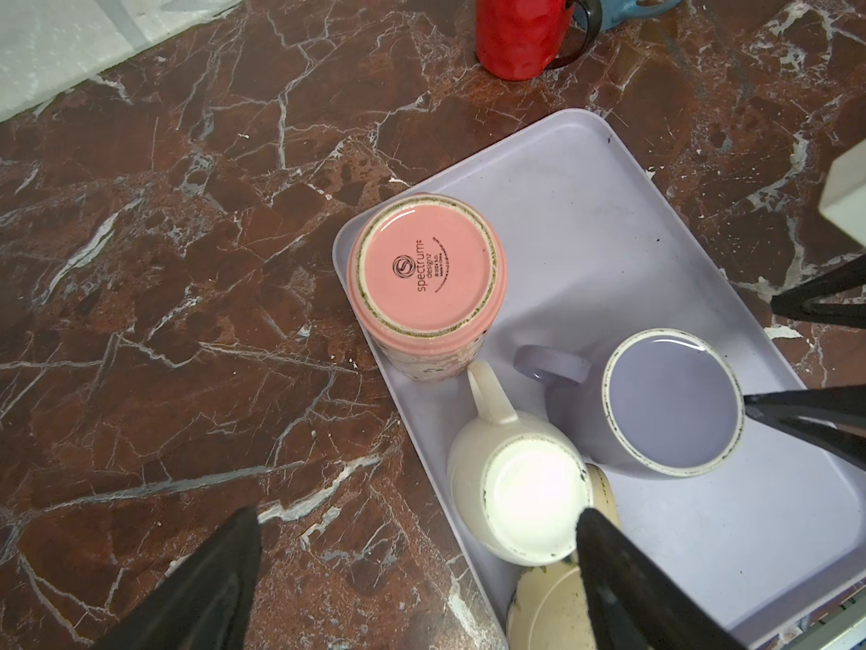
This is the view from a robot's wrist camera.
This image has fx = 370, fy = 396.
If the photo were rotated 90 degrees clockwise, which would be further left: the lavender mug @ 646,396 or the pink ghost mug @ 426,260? the lavender mug
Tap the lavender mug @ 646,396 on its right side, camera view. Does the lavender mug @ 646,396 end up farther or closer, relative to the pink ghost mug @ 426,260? closer
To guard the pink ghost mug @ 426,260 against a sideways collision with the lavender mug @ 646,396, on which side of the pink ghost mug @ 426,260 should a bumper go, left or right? right
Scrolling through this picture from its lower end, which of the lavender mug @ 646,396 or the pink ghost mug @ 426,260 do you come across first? the lavender mug
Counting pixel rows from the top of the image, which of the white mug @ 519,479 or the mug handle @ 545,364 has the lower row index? the mug handle
